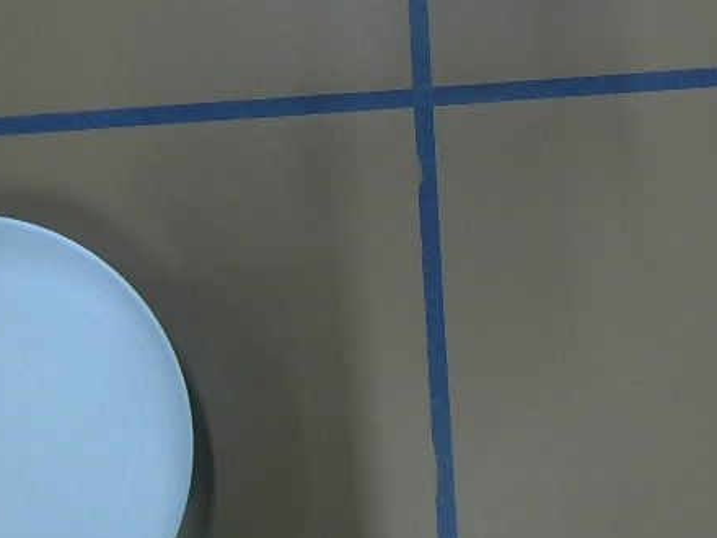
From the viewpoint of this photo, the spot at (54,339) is 41.1 cm away.
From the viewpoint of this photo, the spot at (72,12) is 41.4 cm away.
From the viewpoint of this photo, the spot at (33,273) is 40.9 cm away.
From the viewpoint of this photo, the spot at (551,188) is 38.2 cm away.
